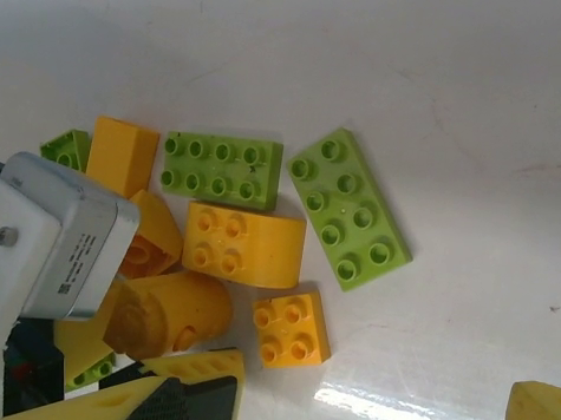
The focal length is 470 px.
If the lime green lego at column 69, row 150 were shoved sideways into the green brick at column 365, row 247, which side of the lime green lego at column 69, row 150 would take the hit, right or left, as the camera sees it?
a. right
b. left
a.
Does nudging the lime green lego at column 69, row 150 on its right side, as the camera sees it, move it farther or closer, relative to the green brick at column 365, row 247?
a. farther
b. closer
a.
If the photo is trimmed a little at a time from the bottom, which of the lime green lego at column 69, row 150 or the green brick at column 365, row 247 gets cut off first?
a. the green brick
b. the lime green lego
a.
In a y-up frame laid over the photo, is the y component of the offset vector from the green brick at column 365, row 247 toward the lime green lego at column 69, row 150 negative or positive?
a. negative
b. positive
b.
